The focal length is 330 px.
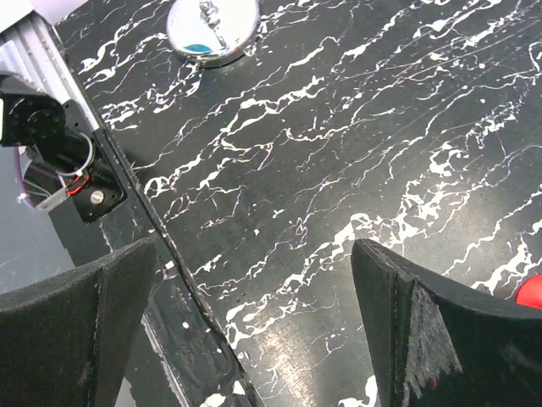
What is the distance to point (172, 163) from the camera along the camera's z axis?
451 mm

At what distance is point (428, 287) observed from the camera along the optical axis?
87mm

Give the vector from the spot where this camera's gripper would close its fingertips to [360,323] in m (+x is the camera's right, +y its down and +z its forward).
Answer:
(0.104, 0.109, 0.210)

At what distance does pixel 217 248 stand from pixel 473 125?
1.116 feet

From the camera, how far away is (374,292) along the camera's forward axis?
120 millimetres

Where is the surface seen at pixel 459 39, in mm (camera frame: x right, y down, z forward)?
(240, -214, 421)

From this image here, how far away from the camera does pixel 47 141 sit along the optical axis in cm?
38.7

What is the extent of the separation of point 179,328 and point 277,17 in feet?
1.457

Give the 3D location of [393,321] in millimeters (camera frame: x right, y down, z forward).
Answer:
(38, 36, 103)

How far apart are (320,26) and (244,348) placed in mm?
432

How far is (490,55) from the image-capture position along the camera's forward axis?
40.8 centimetres

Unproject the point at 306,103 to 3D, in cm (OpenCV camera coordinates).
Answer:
(4.6, -13.6, 43.7)

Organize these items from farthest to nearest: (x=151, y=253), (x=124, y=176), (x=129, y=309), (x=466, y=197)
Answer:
1. (x=124, y=176)
2. (x=466, y=197)
3. (x=151, y=253)
4. (x=129, y=309)

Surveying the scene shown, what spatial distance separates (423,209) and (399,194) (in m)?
0.032

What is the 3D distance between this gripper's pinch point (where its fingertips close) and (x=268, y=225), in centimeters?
25.6

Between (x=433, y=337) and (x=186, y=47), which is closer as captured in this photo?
(x=433, y=337)

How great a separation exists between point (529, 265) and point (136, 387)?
45.4cm

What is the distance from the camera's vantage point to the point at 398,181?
39.0 centimetres

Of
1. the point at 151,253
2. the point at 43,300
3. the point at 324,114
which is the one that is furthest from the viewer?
the point at 324,114

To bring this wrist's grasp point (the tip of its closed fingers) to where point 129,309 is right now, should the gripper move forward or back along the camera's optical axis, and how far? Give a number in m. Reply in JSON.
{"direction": "back", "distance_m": 0.032}

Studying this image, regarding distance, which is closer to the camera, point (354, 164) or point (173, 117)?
point (354, 164)

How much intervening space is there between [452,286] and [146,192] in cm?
42.0

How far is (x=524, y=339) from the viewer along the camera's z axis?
0.172ft

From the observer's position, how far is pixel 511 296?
13.37 inches

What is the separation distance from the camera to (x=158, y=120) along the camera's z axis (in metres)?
0.472

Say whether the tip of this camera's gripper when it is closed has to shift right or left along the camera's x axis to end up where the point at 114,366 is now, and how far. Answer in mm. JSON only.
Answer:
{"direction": "left", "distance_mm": 43}

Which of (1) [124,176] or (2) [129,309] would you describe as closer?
(2) [129,309]
